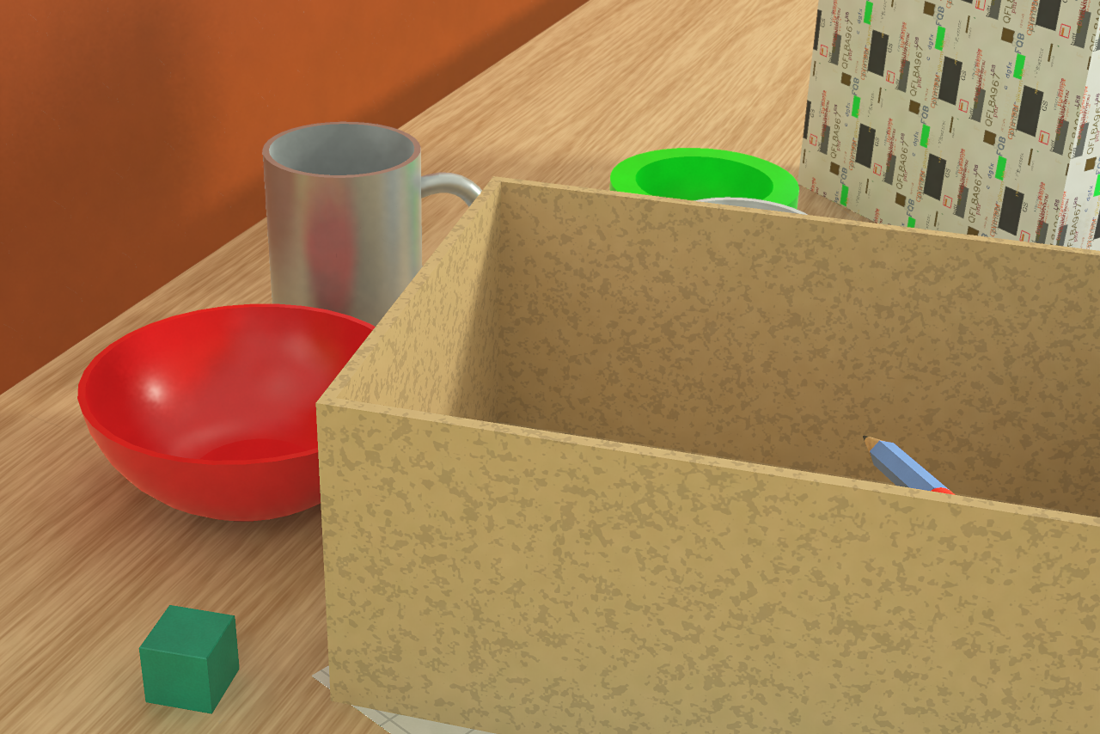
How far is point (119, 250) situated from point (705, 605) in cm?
58.7

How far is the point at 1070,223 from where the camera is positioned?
814mm

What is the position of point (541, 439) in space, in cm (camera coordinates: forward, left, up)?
(46.4, 0.2, -2.2)

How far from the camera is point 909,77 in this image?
2.858ft

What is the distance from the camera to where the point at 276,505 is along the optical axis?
0.599 meters

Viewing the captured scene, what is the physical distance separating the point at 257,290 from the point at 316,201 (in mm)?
143

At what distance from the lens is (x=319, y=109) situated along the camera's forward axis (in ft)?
3.764

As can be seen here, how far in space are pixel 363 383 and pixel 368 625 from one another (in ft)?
0.268

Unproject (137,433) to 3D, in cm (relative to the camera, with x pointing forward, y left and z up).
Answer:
(65.4, 17.5, -2.8)

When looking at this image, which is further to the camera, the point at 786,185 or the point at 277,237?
the point at 786,185

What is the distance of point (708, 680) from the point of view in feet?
1.610

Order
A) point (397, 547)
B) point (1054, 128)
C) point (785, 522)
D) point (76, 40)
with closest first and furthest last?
point (785, 522), point (397, 547), point (1054, 128), point (76, 40)

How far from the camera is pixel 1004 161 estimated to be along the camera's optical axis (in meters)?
0.828

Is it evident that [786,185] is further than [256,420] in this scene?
Yes

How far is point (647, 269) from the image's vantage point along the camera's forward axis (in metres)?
0.646

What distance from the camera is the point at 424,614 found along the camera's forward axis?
50.7 centimetres

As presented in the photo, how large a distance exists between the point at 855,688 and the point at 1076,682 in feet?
0.214

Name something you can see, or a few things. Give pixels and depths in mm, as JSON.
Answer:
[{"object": "block", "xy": [189, 658], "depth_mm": 518}]
